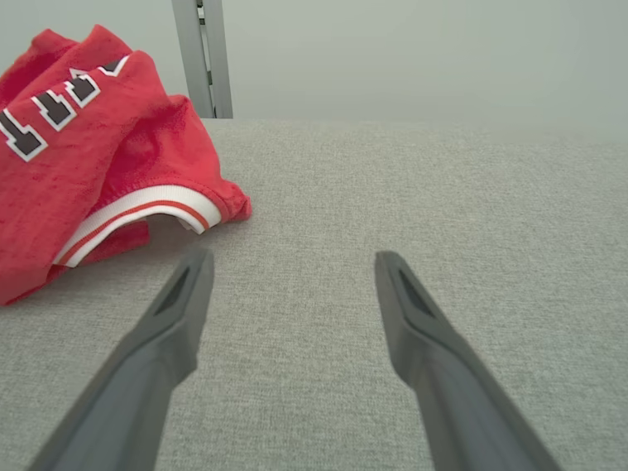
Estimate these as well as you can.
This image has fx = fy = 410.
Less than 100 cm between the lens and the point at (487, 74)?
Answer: yep
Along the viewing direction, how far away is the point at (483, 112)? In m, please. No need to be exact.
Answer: 0.73 m
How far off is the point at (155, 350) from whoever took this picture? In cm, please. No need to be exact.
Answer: 7 cm
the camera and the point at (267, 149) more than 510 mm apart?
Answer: nope
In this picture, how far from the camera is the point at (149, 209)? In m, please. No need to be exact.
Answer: 0.21 m
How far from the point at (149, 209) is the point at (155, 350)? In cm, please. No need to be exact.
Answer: 15 cm
